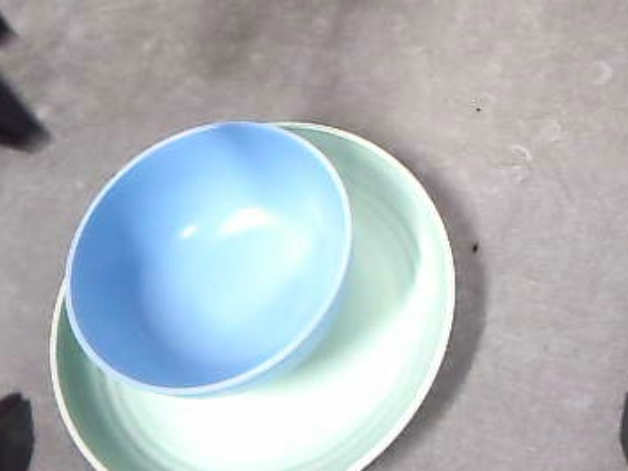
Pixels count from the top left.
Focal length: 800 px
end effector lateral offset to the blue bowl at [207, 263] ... left by 6.2 cm
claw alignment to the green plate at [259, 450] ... left by 3.1 cm and down by 15.9 cm
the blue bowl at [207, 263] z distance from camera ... 42.1 cm
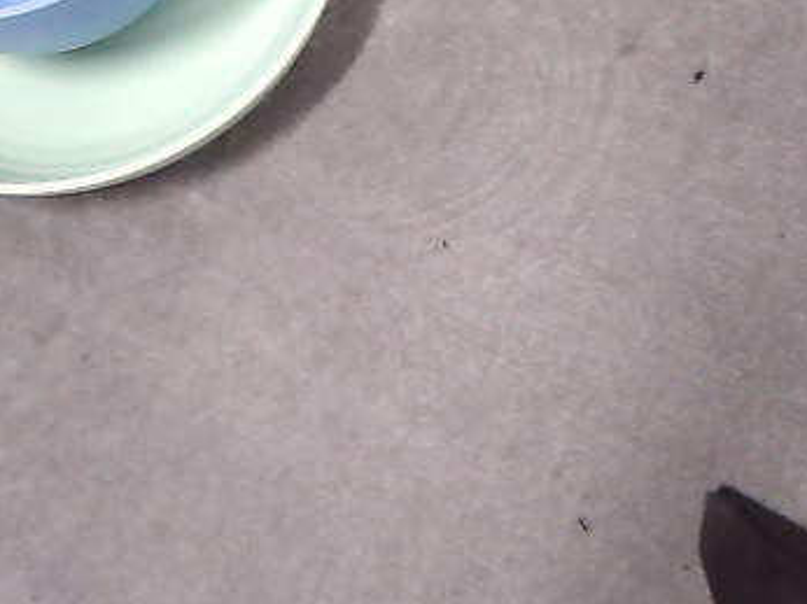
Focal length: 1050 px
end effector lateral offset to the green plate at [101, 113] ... left by 7.5 cm
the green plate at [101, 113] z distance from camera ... 36.9 cm
